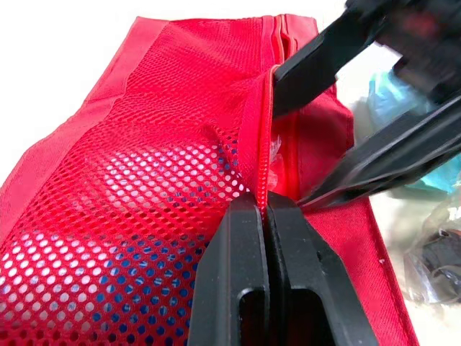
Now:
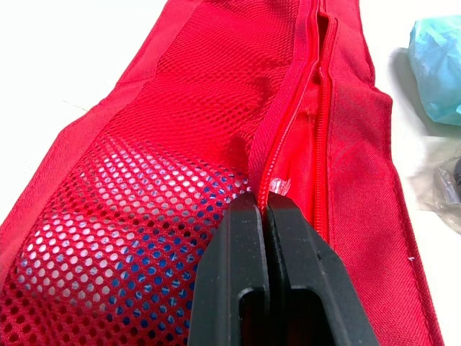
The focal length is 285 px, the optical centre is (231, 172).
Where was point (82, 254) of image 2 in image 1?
[60, 272]
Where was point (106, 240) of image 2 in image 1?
[87, 256]
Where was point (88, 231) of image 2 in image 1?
[65, 248]
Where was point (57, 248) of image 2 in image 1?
[30, 270]
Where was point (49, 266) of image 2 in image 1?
[21, 290]
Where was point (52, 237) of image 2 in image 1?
[23, 259]
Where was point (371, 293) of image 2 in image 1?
hidden
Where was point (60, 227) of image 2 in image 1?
[33, 247]
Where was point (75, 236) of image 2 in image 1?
[51, 256]
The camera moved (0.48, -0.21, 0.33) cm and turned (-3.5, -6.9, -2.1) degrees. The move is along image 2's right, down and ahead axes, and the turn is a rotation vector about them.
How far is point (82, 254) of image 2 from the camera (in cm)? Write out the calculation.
In image 1: (60, 272)
Lens distortion: small
With the camera's turn undone = (60, 272) rotated by (3.5, 6.9, 2.1) degrees = (103, 242)
Parallax in x = 103 - 82 = 21 px
Pixels from centre = 103 - 231 = -128 px
Depth = (focal length * move right - pixels from centre * move ahead) / parallax = (285 * 0.48 - (-128) * 0.33) / 21 = (136.8 - (-42.24)) / 21 = 179.04 / 21 = 8.5 cm
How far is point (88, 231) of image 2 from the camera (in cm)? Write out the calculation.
In image 1: (65, 248)
Lens distortion: small
With the camera's turn undone = (65, 248) rotated by (3.5, 6.9, 2.1) degrees = (108, 221)
Parallax in x = 108 - 88 = 20 px
Pixels from centre = 108 - 231 = -123 px
Depth = (focal length * move right - pixels from centre * move ahead) / parallax = (285 * 0.48 - (-123) * 0.33) / 20 = (136.8 - (-40.59)) / 20 = 177.39 / 20 = 8.9 cm
